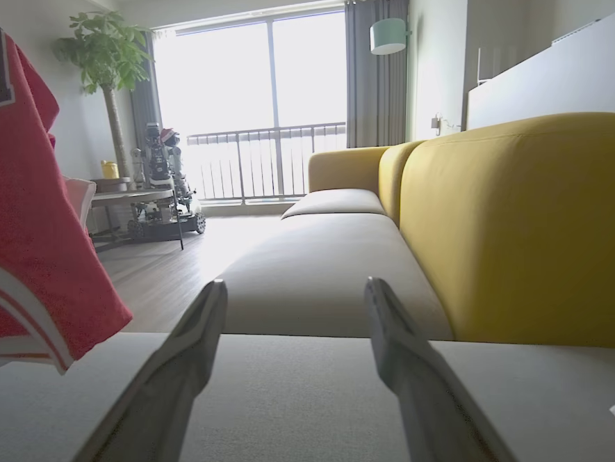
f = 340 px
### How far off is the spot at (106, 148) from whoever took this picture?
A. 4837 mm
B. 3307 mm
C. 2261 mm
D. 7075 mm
B

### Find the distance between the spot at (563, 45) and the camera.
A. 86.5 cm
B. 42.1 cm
A

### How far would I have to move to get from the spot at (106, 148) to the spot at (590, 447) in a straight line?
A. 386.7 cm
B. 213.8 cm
A

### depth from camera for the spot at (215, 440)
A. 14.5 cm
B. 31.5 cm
B

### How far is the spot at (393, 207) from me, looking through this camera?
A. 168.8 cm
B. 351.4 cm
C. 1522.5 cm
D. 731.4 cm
A

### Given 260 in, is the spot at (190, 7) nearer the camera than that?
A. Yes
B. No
A

